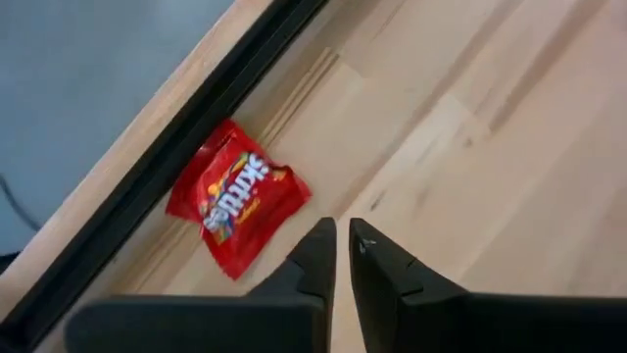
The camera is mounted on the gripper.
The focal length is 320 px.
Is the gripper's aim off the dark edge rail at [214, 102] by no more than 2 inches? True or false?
False
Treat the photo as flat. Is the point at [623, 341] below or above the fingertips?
Below
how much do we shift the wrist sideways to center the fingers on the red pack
2.2 inches to the left
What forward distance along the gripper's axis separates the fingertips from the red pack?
Around 3.0 inches
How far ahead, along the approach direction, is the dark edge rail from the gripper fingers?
Around 3.8 inches
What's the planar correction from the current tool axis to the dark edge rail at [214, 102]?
2.8 inches to the left, then 1.3 inches up
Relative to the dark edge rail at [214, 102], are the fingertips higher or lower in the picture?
Lower
